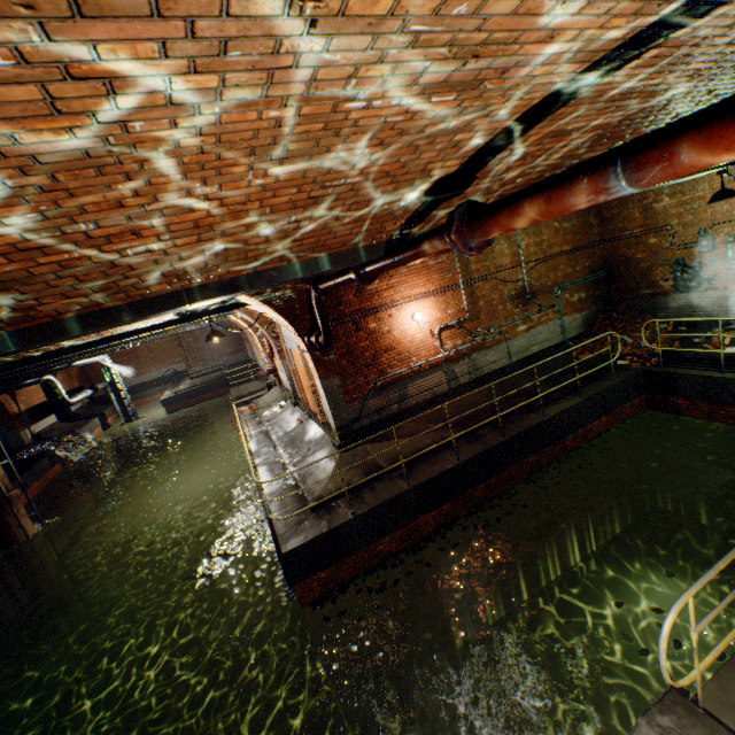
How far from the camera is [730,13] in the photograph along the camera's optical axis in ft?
5.43

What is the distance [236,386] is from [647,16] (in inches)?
916

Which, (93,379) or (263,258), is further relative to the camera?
(93,379)

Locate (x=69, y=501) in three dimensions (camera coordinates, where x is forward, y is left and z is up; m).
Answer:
(20.03, 16.24, -7.29)

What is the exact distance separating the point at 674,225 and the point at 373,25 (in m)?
12.6

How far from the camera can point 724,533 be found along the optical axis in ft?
30.4

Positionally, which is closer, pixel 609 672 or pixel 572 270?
pixel 609 672

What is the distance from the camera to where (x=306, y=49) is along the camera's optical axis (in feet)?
3.66

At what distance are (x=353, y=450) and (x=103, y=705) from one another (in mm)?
10745

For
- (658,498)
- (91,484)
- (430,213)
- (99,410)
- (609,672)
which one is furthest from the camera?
(99,410)

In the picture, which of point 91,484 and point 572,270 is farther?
point 91,484

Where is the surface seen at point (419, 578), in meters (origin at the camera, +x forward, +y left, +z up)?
(7.74, -1.10, -4.44)

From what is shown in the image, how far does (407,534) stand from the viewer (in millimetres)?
7508

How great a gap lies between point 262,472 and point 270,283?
774 centimetres

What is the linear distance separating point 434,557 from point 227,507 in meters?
14.9

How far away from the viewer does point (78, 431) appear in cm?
2388

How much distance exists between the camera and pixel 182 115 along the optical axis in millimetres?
1269

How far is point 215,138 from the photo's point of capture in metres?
1.48

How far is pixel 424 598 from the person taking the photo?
784cm

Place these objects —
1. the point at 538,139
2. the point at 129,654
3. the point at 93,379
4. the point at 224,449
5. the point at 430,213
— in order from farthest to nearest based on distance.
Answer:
the point at 93,379, the point at 224,449, the point at 129,654, the point at 430,213, the point at 538,139

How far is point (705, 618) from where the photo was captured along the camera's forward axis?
283 cm

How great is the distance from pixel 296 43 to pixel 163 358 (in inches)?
1687

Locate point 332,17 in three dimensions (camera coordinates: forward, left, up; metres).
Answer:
(1.01, 0.10, 0.96)
